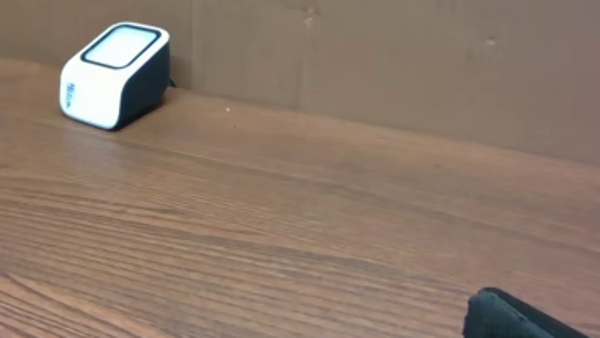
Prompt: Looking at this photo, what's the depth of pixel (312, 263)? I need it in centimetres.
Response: 40.7 centimetres

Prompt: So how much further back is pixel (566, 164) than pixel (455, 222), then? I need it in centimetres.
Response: 11.6 centimetres

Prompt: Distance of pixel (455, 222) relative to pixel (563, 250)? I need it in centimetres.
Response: 7.9 centimetres

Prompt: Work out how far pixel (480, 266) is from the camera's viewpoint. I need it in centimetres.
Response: 42.7 centimetres

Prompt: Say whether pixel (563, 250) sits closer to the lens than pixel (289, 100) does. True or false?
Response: true

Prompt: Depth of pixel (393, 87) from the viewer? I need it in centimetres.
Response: 61.5 centimetres

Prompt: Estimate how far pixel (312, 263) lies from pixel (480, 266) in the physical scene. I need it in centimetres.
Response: 12.6 centimetres

